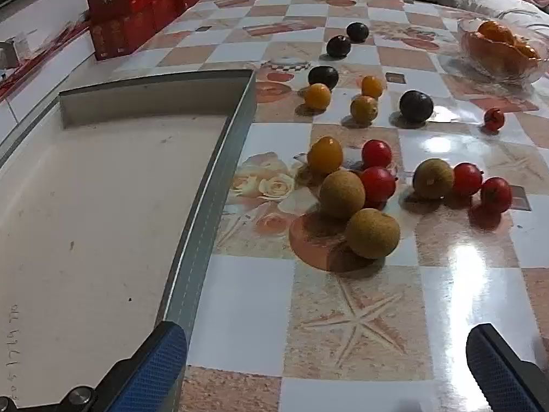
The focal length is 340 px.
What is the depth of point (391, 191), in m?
0.19
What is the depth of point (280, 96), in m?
0.28
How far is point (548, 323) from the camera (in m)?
0.15
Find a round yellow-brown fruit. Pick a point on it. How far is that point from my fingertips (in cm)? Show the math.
Where the fingertips would meet: at (323, 316), depth ≈ 13.1 cm
Round yellow-brown fruit: at (370, 232), depth ≈ 15.8 cm
Forward = object depth - fingertip depth = 15.8 - 13.1 = 2.7 cm
Right of the fingertips ≈ 2.2 cm
Down from the fingertips ≈ -3.3 cm
Distance = sqrt(forward^2 + right^2 + down^2) = sqrt(2.7^2 + 2.2^2 + (-3.3)^2) = 4.8 cm
